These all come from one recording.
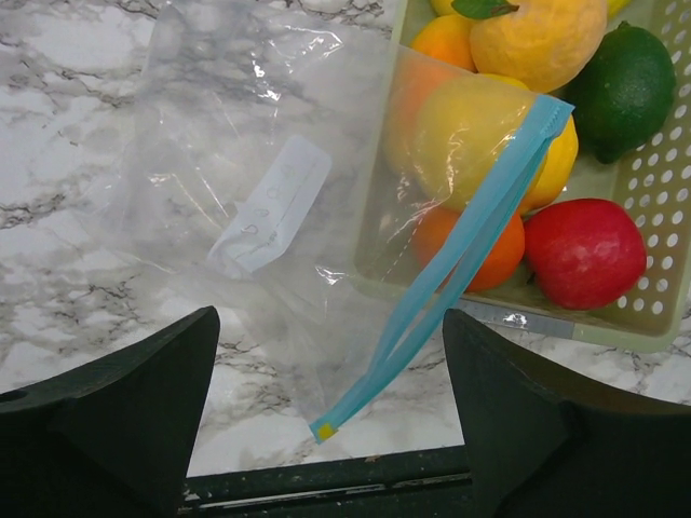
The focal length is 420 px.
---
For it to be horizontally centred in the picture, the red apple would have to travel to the left.
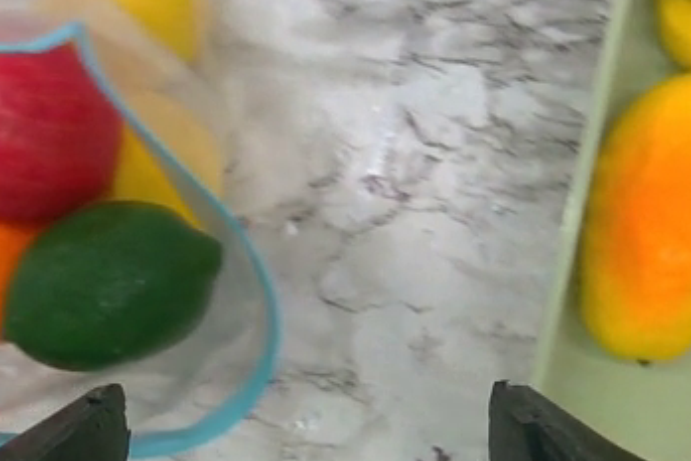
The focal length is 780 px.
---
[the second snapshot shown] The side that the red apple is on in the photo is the left.
